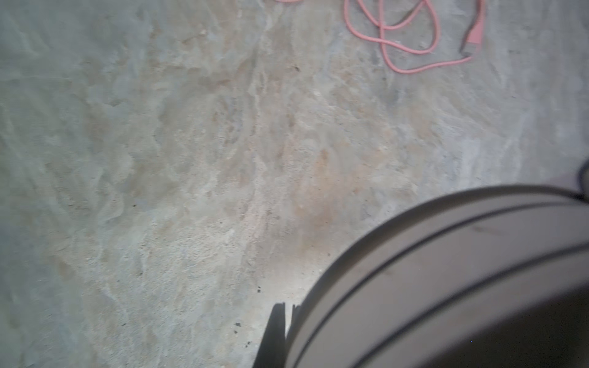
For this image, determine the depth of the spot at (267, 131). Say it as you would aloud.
Twenty-seven centimetres
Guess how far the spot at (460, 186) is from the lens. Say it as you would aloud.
Twenty-nine centimetres
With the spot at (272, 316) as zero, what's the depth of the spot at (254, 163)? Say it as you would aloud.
Nineteen centimetres
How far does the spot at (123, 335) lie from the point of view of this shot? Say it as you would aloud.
Twenty-five centimetres
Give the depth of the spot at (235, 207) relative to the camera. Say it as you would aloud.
Twenty-six centimetres
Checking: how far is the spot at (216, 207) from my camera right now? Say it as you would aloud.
Twenty-six centimetres
